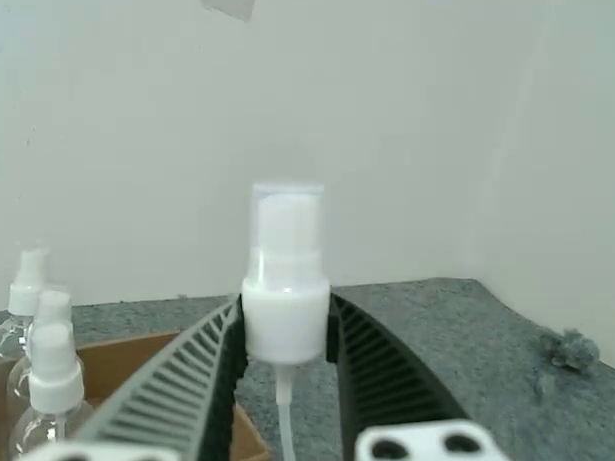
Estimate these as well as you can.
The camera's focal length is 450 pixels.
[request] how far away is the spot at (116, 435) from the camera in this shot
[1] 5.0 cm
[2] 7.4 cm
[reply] 2
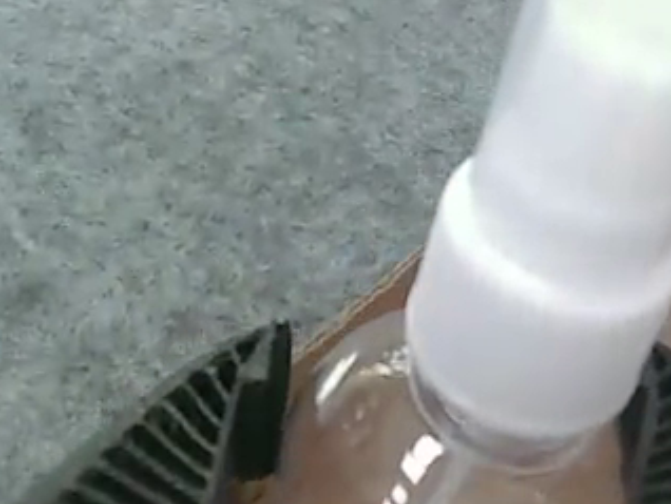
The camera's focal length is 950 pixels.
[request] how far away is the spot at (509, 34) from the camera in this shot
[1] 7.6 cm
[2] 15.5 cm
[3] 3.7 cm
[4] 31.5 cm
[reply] 4
